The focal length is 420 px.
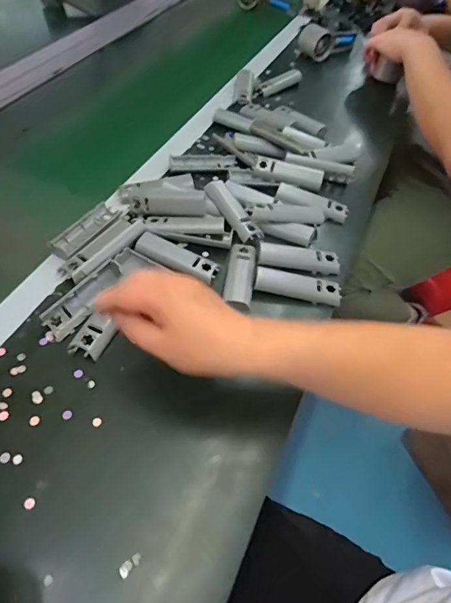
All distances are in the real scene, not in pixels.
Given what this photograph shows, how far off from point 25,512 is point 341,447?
91.5 centimetres

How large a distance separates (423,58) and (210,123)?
0.400 meters

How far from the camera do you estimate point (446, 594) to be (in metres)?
0.418

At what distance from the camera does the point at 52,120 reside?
0.745 m

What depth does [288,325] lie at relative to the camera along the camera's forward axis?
37.1cm

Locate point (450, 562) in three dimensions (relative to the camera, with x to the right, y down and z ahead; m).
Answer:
(0.553, 0.641, 1.042)

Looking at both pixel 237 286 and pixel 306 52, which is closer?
pixel 237 286

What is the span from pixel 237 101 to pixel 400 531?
107.8cm

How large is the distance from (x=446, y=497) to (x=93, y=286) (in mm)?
1061

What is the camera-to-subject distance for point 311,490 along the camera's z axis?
107.7cm

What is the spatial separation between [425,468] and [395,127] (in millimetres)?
851

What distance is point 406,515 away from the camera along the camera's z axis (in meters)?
1.076

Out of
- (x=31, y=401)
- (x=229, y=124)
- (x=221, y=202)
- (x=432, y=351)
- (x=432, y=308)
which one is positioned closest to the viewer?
(x=432, y=351)

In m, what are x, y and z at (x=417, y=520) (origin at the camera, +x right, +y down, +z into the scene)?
(0.485, 0.555, 1.074)

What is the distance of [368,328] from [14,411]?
33.3 cm

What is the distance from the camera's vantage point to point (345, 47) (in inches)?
40.82

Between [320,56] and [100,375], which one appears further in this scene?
[320,56]

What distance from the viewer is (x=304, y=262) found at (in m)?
0.542

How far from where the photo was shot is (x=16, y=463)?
36.6cm

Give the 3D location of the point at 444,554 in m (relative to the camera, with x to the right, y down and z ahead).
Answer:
(0.539, 0.623, 1.046)

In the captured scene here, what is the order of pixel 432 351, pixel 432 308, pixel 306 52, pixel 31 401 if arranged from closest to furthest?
pixel 432 351
pixel 31 401
pixel 306 52
pixel 432 308

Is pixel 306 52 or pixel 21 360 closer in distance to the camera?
pixel 21 360

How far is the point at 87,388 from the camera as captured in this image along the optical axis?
413mm
